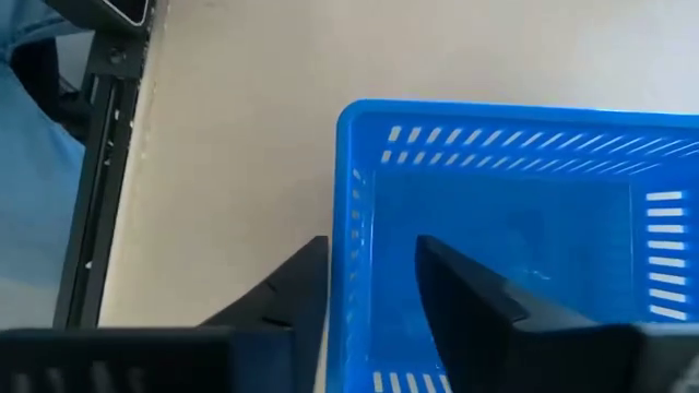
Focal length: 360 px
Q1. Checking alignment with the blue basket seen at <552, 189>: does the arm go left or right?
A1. The blue basket seen at <552, 189>? right.

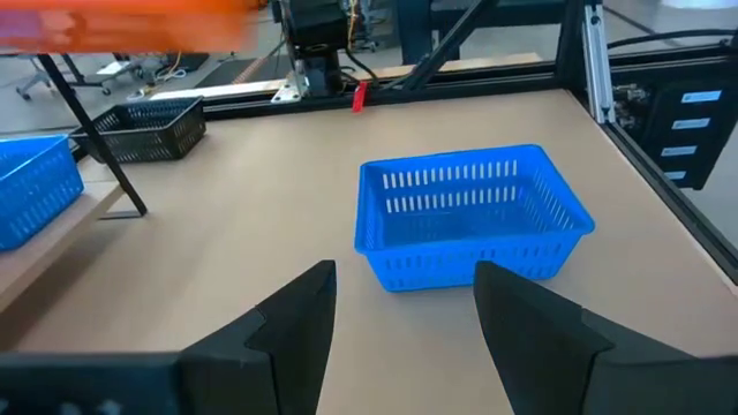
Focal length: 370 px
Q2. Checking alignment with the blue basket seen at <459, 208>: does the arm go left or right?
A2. The blue basket seen at <459, 208>? right.

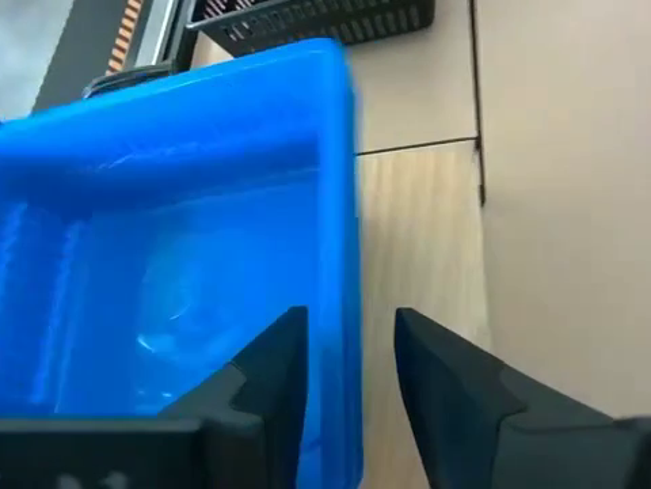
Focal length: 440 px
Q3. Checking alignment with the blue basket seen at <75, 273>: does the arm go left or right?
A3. The blue basket seen at <75, 273>? left.

